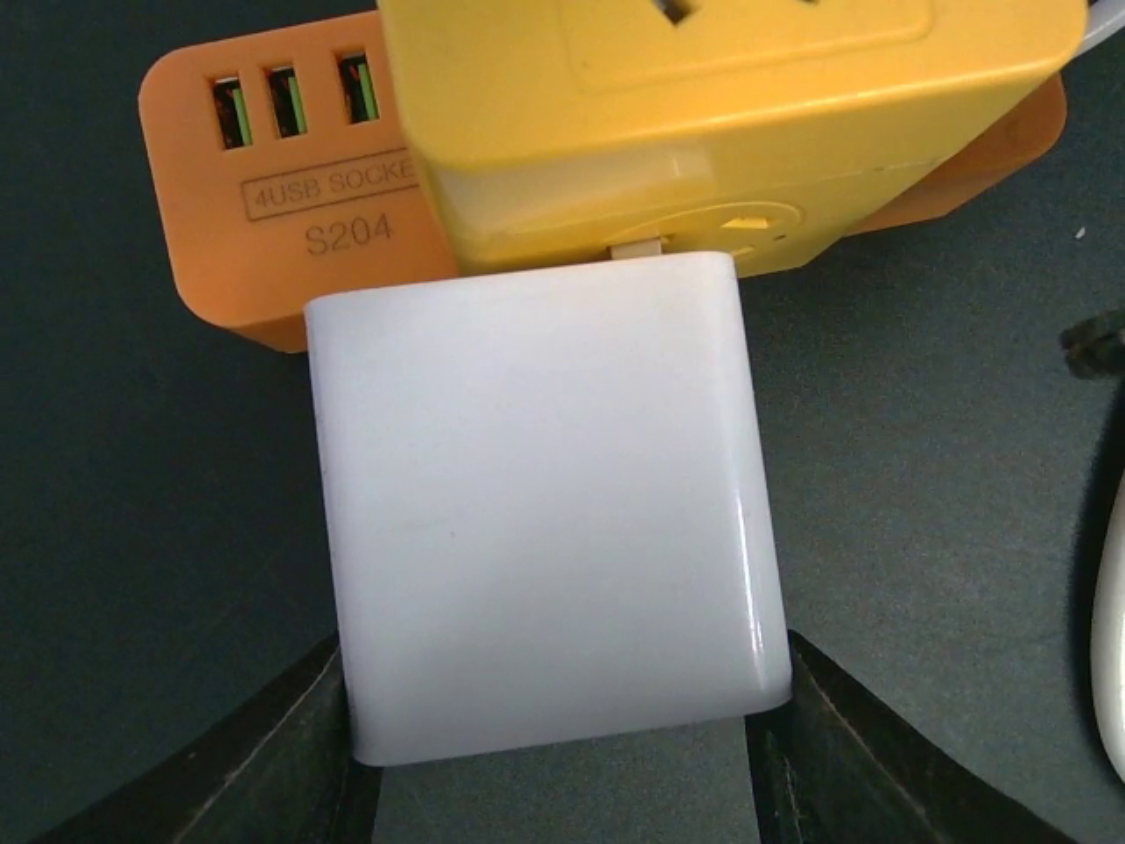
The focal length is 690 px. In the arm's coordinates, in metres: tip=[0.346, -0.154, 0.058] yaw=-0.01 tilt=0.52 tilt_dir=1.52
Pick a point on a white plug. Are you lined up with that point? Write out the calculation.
White plug: at (545, 510)
Where the gripper would land: (568, 666)
Gap right in the picture ≈ -0.002 m
Gap up in the picture ≈ 0.023 m
Picture right, in the arm's axes = (cos(yaw), sin(yaw)) = (cos(-0.01), sin(-0.01)) = (1.000, -0.010)
Picture up, in the arm's axes = (-sin(yaw), cos(yaw)) = (0.010, 1.000)
Move = gap right × picture right + gap up × picture up = -0.002 × (1.000, -0.010) + 0.023 × (0.010, 1.000) = (-0.002, 0.023) m
Target = tip + move = (0.346, -0.154) + (-0.002, 0.023) = (0.344, -0.131) m
Length of the move = √((-0.002)² + 0.023²) = 0.023 m
Lined up (within 0.02 m)? 0.023 ≥ 0.02, so no
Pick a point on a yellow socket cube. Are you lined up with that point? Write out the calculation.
Yellow socket cube: at (704, 123)
Where the gripper would land: (568, 666)
Gap right in the picture ≈ 0.010 m
Gap up in the picture ≈ 0.055 m
Picture right, in the arm's axes = (cos(yaw), sin(yaw)) = (cos(-0.01), sin(-0.01)) = (1.000, -0.010)
Picture up, in the arm's axes = (-sin(yaw), cos(yaw)) = (0.010, 1.000)
Move = gap right × picture right + gap up × picture up = 0.010 × (1.000, -0.010) + 0.055 × (0.010, 1.000) = (0.011, 0.055) m
Target = tip + move = (0.346, -0.154) + (0.011, 0.055) = (0.357, -0.099) m
Length of the move = √(0.011² + 0.055²) = 0.056 m
Lined up (within 0.02 m)? 0.056 ≥ 0.02, so no
